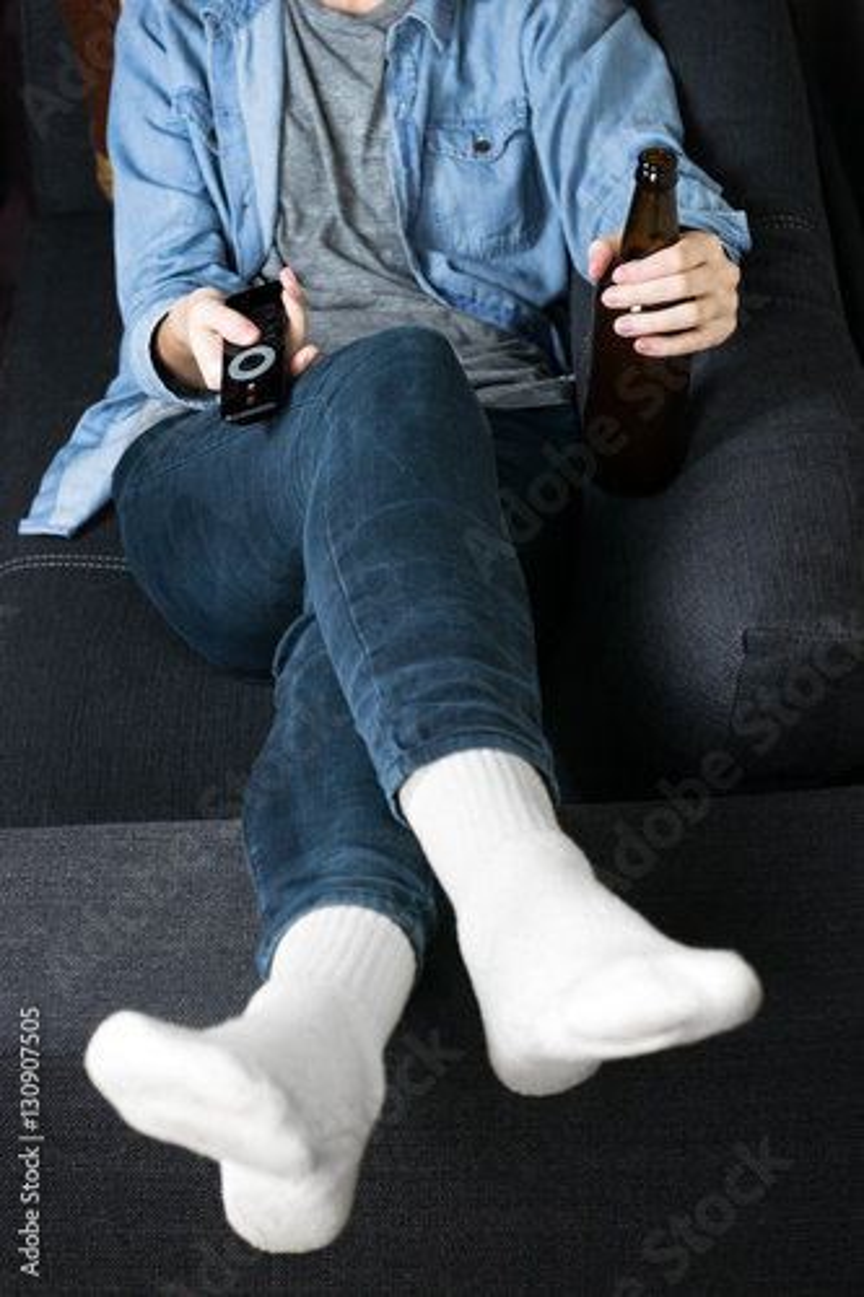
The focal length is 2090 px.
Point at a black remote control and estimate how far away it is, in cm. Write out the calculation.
Pixel: (255, 359)
Opposite edges: (247, 421), (268, 284)
Apparent size = √((268 - 247)² + (421 - 284)²) = 139 px
Actual size ≈ 9.7 cm
Distance = focal length · actual size / apparent size = 2090 · 9.7 / 139 = 145.8 cm
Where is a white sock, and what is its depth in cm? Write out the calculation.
Pixel: (556, 932)
Opposite edges: (416, 771), (657, 1049)
Apparent size = √((657 - 416)² + (1049 - 771)²) = 368 px
Actual size ≈ 20.3 cm
Distance = focal length · actual size / apparent size = 2090 · 20.3 / 368 = 115.3 cm
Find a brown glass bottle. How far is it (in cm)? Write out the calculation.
Pixel: (631, 377)
Opposite edges: (629, 494), (652, 149)
Apparent size = √((652 - 629)² + (494 - 149)²) = 346 px
Actual size ≈ 25.2 cm
Distance = focal length · actual size / apparent size = 2090 · 25.2 / 346 = 152.2 cm
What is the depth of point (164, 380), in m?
1.627
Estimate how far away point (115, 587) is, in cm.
172.3
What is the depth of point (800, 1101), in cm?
131.2
